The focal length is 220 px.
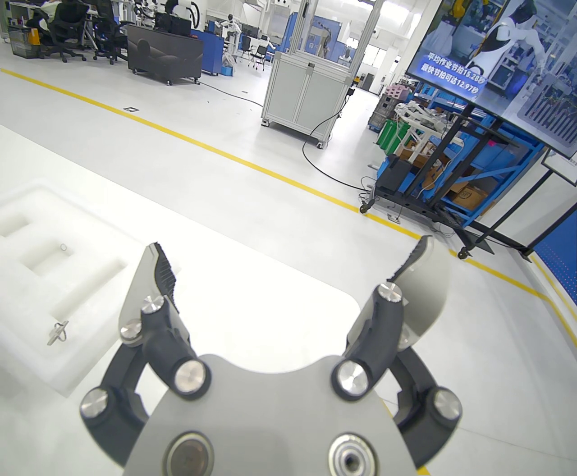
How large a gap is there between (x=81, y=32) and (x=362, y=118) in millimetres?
6169

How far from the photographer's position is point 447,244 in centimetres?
190.9

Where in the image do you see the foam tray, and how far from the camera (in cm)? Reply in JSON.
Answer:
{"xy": [80, 271], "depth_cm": 31.6}

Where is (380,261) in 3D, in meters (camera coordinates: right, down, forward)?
(0.689, 0.197, 1.443)

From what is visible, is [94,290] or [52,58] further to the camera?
[52,58]

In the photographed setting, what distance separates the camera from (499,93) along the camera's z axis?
130.7 cm

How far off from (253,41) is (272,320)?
28.427 feet

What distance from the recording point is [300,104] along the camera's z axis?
2621 millimetres

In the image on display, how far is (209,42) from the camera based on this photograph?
408.5 cm

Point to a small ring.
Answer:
(58, 332)

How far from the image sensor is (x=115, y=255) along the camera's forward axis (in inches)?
13.86

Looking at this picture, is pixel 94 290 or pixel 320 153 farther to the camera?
pixel 320 153

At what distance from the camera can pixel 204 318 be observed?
32.0cm

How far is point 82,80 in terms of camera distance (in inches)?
103.32

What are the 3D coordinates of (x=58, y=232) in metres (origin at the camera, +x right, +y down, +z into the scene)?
(-0.371, -0.001, 0.353)

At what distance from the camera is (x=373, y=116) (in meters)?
4.745

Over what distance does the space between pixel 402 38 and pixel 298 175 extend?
612.6 centimetres

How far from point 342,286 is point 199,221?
0.904m

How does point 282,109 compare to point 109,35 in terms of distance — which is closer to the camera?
point 282,109
